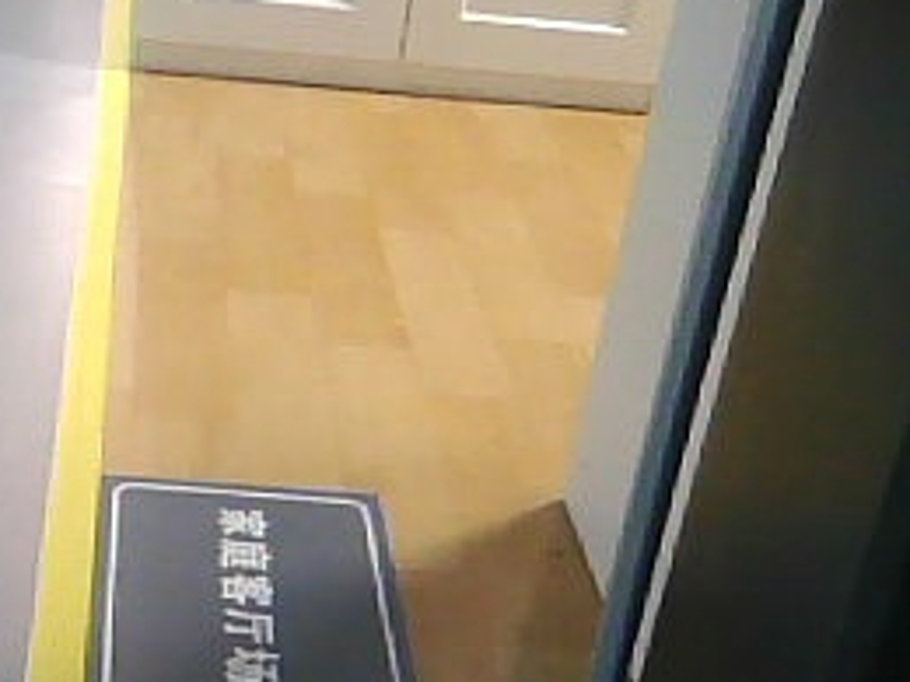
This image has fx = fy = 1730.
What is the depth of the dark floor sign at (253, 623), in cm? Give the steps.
Real size ≈ 30.2 cm
Edges: (98, 613), (405, 633)
Apparent size = √((405 - 98)² + (633 - 613)²) = 308 px
Depth = focal length · real size / apparent size = 1730 · 30.2 / 308 = 169.6 cm
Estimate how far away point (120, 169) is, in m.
2.73
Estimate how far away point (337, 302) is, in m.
2.38
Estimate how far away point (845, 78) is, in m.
1.20
